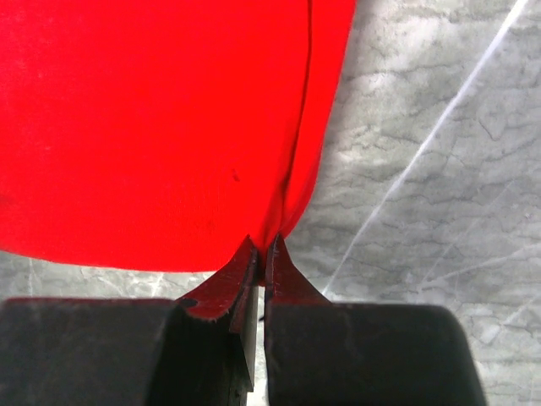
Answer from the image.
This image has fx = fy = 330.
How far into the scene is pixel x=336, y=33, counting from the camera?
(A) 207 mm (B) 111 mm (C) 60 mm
B
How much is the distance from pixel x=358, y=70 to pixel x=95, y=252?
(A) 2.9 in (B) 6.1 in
B
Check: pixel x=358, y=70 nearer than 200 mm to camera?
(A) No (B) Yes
B
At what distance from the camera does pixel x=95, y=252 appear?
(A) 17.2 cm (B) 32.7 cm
A
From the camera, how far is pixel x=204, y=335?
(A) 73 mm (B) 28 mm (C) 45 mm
C
